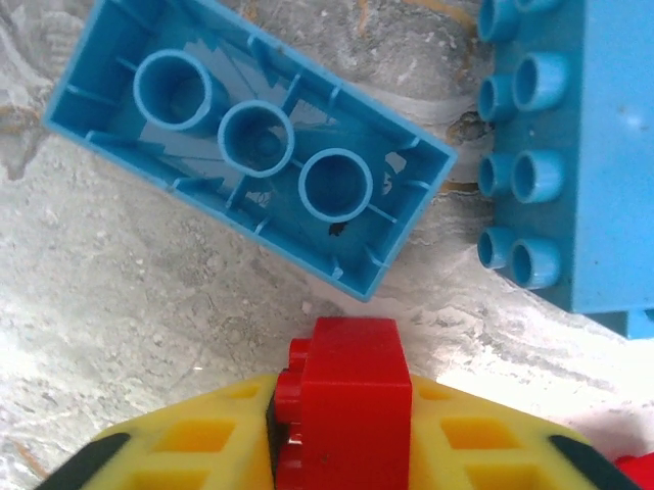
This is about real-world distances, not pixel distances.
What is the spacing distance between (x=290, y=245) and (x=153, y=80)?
0.039 meters

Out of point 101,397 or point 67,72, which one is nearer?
point 67,72

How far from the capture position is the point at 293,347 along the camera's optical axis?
0.294 feet

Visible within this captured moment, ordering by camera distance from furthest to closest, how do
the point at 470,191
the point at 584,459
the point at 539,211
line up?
the point at 470,191
the point at 539,211
the point at 584,459

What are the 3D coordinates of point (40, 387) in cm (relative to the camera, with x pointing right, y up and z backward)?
(-7.3, -3.5, -9.9)

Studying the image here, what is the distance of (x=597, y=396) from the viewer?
0.106 metres

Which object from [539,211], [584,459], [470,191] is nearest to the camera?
[584,459]

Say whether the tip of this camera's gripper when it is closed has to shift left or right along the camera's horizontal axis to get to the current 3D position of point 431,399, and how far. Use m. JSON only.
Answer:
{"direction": "right", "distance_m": 0.017}

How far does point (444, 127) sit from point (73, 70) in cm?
7.3

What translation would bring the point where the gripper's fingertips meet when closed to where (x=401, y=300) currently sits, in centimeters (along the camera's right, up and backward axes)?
(1.6, 2.1, -0.6)

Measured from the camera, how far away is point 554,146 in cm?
6.8

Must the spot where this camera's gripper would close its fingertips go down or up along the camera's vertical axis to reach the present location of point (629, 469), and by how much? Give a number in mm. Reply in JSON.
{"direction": "down", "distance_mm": 23}

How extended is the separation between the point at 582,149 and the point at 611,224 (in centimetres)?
1.3

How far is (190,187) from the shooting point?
7.4cm

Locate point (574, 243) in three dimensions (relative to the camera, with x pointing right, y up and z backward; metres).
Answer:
(0.041, 0.000, -0.066)

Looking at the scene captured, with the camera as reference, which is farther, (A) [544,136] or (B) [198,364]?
(B) [198,364]

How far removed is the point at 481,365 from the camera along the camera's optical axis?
10.3 centimetres

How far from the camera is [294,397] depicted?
0.247 ft

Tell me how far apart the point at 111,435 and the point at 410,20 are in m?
0.098

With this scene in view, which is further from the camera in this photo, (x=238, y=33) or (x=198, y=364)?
(x=198, y=364)

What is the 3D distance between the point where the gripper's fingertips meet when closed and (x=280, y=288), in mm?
29

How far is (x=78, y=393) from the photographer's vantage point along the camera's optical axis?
0.326 feet

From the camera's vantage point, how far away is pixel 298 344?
0.091 metres

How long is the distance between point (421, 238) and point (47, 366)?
9.7 centimetres

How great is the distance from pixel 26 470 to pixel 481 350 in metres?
0.121

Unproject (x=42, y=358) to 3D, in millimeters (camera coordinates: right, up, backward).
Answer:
(-71, -28, -97)

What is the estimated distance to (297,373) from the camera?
8.2 cm
